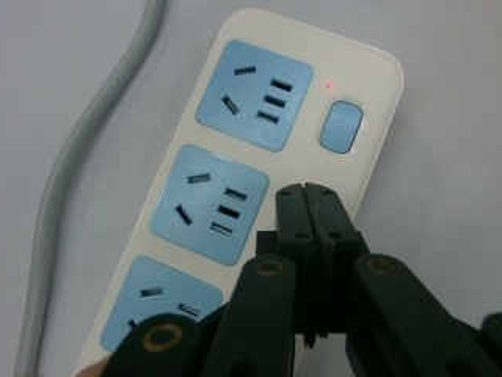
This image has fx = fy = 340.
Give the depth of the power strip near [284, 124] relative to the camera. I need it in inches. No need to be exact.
5 inches
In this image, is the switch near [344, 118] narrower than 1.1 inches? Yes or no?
Yes
